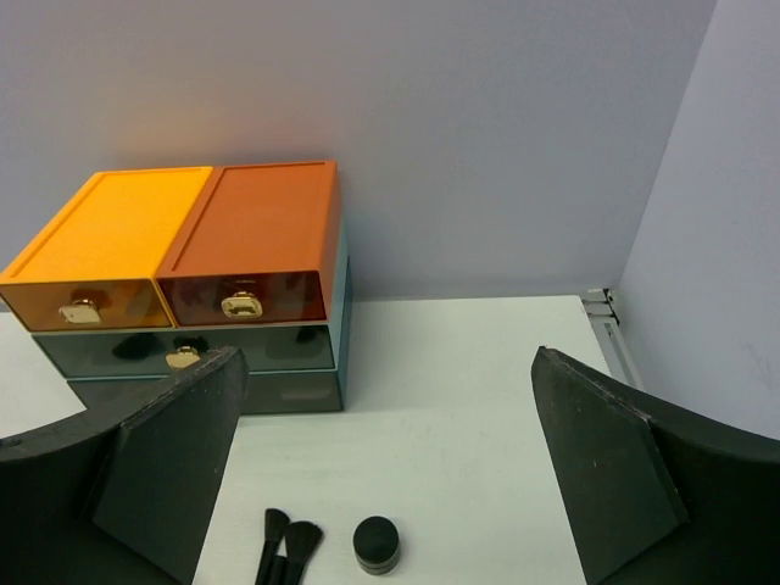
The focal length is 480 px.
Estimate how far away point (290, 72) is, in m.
0.562
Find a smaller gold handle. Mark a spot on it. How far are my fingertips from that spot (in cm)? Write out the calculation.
Where the fingertips would meet: pixel (385, 358), depth ≈ 14.9 cm
Smaller gold handle: pixel (82, 311), depth ≈ 49.0 cm
Forward = object depth − fingertip depth = 49.0 − 14.9 = 34.1 cm
Right of the fingertips ≈ -31.2 cm
Down from the fingertips ≈ 0.0 cm
Straight-line distance = √(forward² + right² + down²) = √(34.1² + (-31.2)² + 0.0²) = 46.2 cm
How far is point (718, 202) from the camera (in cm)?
51.2
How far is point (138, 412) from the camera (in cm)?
9.1
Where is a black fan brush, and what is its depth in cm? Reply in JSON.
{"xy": [301, 535], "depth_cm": 49.5}
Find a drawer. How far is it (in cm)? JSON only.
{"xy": [250, 261], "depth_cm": 48.1}
